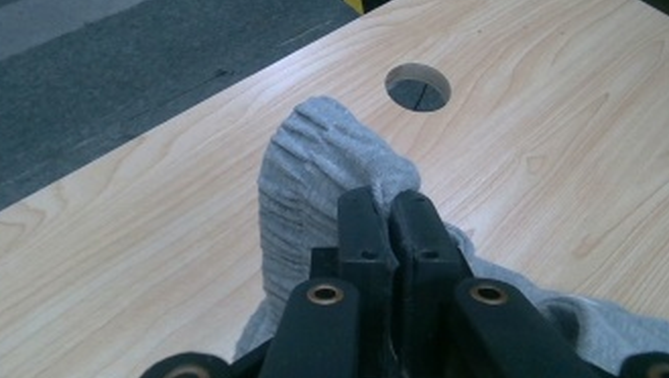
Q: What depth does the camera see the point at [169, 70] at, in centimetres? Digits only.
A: 112.1
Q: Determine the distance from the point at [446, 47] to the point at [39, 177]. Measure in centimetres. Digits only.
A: 92.8
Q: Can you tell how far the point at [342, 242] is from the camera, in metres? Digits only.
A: 0.087
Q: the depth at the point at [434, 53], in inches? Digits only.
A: 13.8
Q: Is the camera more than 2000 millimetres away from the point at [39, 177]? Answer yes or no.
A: No
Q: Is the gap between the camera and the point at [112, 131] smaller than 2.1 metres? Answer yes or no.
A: Yes
